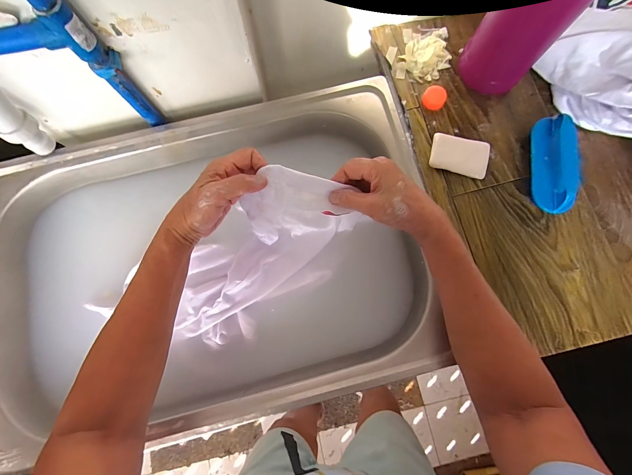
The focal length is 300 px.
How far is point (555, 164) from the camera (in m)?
0.366
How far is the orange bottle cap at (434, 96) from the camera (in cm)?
42.6
